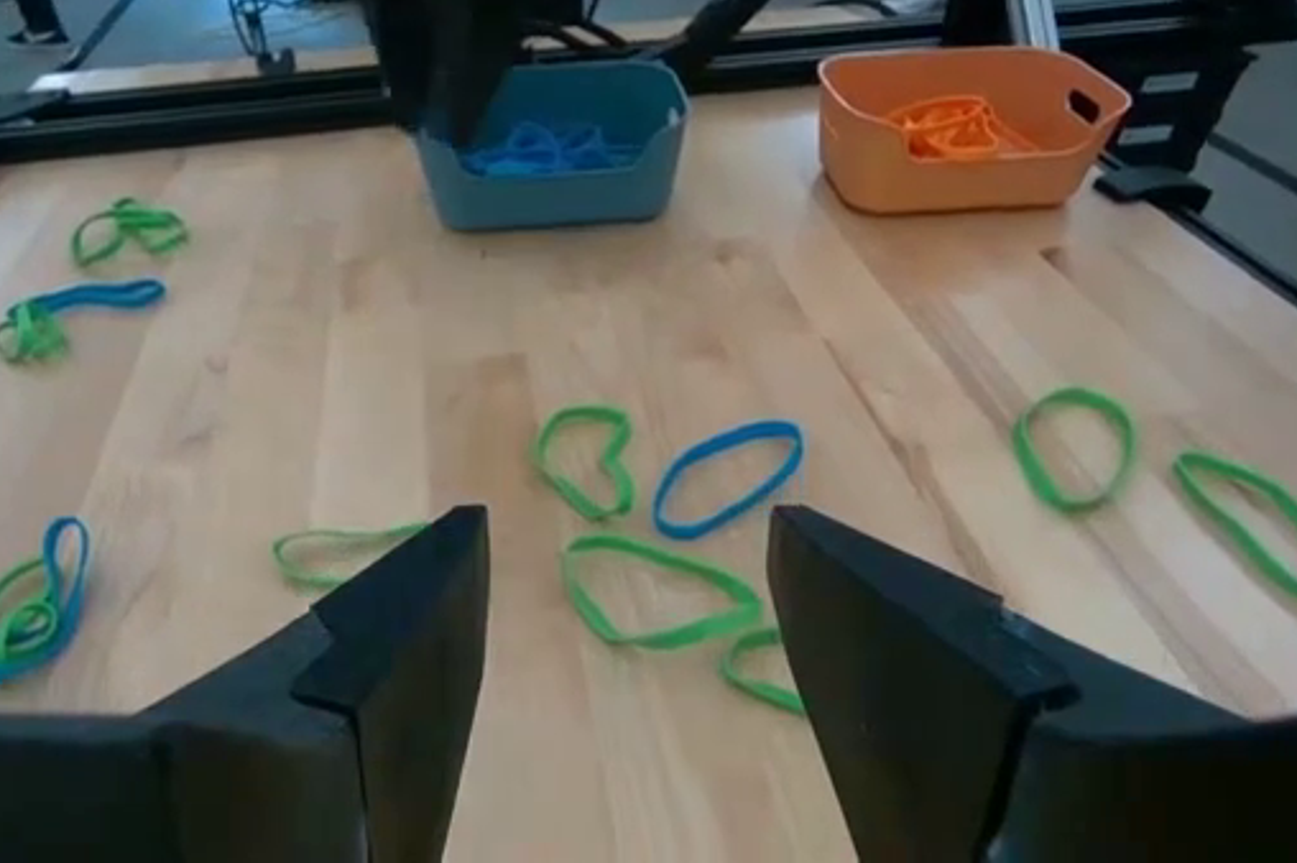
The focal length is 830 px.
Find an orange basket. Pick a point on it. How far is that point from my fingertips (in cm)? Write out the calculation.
Where the fingertips would meet: pixel (637, 556), depth ≈ 11.0 cm
Orange basket: pixel (958, 126), depth ≈ 46.6 cm
Forward = object depth - fingertip depth = 46.6 - 11.0 = 35.6 cm
Right of the fingertips ≈ 21.5 cm
Down from the fingertips ≈ -18.1 cm
Total distance = √(forward² + right² + down²) = √(35.6² + 21.5² + (-18.1)²) = 45.4 cm
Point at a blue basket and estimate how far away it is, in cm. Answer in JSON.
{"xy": [624, 98], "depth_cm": 50.7}
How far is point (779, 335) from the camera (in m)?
0.395
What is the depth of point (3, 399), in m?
0.384
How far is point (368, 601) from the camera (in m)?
0.077
